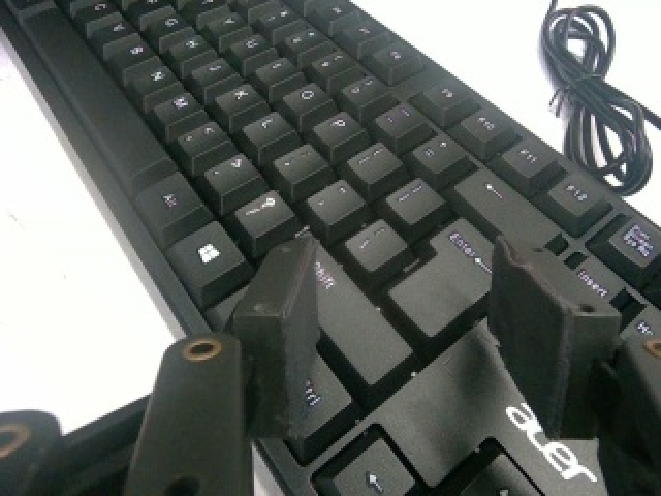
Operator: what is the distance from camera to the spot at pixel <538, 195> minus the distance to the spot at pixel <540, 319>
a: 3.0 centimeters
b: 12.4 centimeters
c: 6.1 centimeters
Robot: c: 6.1 centimeters
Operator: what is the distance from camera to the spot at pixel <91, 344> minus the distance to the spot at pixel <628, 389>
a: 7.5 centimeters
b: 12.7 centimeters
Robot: a: 7.5 centimeters
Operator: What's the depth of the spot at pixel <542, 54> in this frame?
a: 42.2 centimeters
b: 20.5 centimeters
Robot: b: 20.5 centimeters
